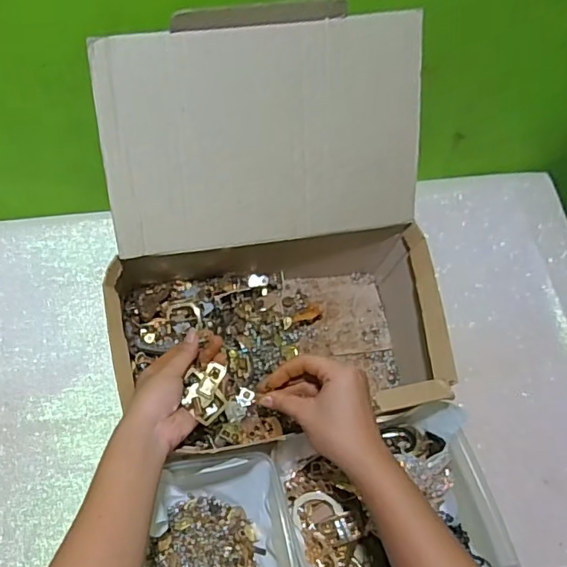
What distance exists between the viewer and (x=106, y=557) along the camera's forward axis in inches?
12.66

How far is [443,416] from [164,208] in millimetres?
353

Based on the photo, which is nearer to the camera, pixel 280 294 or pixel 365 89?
pixel 365 89

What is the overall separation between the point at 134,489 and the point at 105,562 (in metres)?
0.07

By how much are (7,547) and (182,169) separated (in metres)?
0.42

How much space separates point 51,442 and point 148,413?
0.18 m

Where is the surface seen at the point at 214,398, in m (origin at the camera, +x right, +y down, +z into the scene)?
(-0.065, 0.108, 0.481)

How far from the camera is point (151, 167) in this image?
1.785 ft

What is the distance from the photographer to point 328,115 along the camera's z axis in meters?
0.59

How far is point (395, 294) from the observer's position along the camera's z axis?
665 millimetres

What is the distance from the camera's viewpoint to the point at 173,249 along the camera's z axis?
55.7 cm

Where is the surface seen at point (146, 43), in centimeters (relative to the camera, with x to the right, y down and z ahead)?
(-12.9, -20.6, 52.8)

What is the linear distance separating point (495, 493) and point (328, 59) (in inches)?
19.27

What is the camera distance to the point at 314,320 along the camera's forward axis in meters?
0.67

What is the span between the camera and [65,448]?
1.730ft

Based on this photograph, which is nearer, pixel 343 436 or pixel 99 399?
pixel 343 436

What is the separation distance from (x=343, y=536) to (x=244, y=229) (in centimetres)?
32.4

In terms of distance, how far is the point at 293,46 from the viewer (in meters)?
0.57

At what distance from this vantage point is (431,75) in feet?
2.22

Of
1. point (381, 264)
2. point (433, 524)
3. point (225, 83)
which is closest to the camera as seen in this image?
point (433, 524)

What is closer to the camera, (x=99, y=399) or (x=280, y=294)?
(x=99, y=399)

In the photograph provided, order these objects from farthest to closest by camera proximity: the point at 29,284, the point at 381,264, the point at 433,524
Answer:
1. the point at 381,264
2. the point at 29,284
3. the point at 433,524

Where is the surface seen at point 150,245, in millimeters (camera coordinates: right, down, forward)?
(-137, -34, 546)
